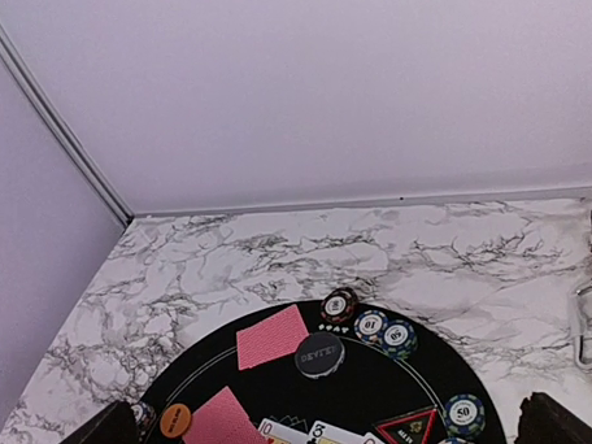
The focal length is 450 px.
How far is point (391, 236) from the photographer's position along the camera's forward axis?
61.3 centimetres

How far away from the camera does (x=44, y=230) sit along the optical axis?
2.746 feet

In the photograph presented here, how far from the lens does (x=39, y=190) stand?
0.830 meters

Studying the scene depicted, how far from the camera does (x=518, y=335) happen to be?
0.429m

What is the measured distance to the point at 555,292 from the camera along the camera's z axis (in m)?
0.442

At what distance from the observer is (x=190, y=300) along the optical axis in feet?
2.272

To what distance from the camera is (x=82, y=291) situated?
2.977 ft

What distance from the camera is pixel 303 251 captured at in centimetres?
66.7

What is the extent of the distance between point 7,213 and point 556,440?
93.1 cm

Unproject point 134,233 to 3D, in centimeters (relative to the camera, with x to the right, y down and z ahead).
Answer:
(-34.7, 2.5, 91.9)

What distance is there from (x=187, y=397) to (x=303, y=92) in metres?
0.440

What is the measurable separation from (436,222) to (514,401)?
281mm

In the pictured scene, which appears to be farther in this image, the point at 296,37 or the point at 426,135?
the point at 426,135

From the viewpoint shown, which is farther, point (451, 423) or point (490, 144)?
point (490, 144)

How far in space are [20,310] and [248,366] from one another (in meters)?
0.538

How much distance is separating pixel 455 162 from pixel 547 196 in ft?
0.456

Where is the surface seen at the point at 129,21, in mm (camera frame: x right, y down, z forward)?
(-260, -303, 606)

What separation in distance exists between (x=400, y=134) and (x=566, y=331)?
0.336 meters

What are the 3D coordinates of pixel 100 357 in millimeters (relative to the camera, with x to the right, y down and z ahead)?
(-327, 227, 678)

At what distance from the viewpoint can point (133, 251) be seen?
2.854 feet

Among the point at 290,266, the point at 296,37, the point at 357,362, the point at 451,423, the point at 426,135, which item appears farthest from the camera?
the point at 290,266

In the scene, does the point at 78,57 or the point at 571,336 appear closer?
the point at 571,336

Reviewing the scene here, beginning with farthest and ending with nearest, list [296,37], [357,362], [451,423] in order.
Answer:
[296,37] > [357,362] > [451,423]
